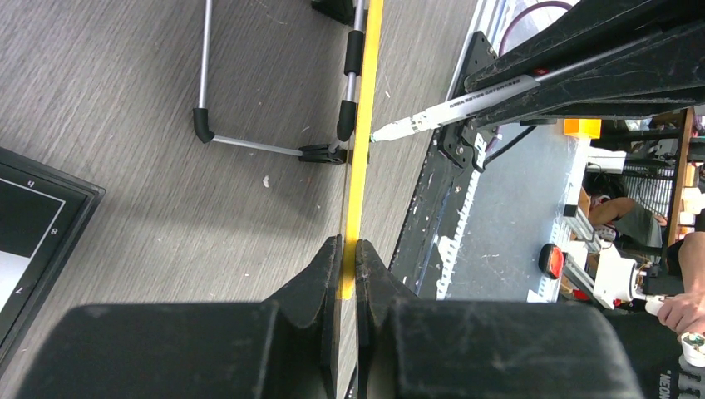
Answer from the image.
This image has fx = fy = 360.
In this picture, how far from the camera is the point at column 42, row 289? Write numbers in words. Twenty-one centimetres
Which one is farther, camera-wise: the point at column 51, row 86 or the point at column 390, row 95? The point at column 390, row 95
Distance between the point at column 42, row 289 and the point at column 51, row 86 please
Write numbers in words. Twelve centimetres
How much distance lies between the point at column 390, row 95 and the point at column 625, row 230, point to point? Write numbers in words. Three hundred twenty-six centimetres
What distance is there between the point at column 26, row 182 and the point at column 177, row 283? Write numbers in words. Twelve centimetres
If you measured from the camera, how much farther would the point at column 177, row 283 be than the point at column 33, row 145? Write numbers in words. Six centimetres
